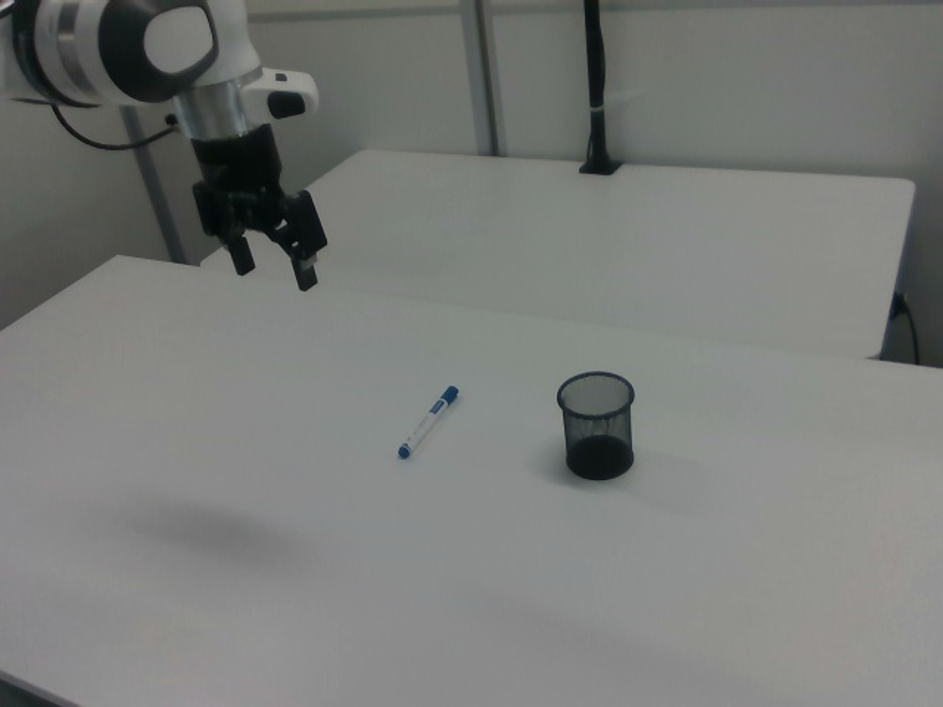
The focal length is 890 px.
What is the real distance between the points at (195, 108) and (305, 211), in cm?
13.4
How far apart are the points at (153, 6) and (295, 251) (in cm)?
26.0
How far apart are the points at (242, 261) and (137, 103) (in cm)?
25.5
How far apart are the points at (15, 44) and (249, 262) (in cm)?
31.3
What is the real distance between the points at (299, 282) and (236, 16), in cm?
25.4
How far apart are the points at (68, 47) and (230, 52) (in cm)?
13.8
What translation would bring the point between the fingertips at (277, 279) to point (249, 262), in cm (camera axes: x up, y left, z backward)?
1.9, 3.5, -2.2
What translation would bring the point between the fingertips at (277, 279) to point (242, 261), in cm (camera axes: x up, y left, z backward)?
2.0, 4.0, -1.3
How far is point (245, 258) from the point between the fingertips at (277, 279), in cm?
4.7
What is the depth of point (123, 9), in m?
0.675
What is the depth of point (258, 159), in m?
0.836
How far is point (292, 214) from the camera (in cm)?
84.4
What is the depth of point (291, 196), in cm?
85.0
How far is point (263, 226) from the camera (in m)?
0.872
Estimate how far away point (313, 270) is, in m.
0.898
